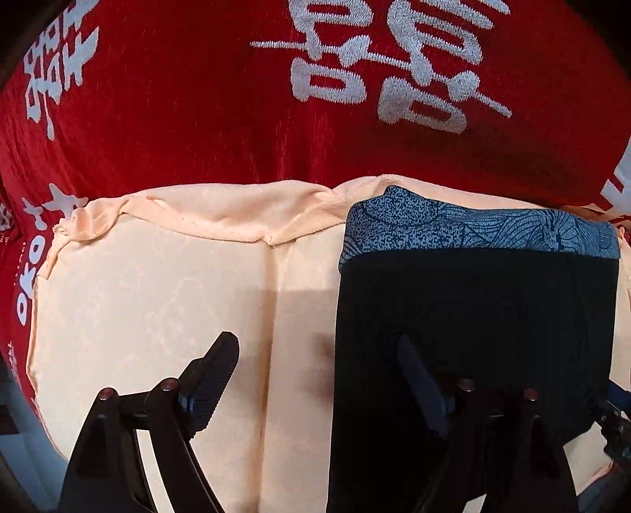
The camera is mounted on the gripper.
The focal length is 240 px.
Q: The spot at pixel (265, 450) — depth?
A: ~15.9 cm
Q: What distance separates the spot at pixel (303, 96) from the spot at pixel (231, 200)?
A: ~11.1 cm
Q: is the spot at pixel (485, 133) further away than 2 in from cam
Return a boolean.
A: True
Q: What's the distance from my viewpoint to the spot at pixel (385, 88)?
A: ~12.7 cm
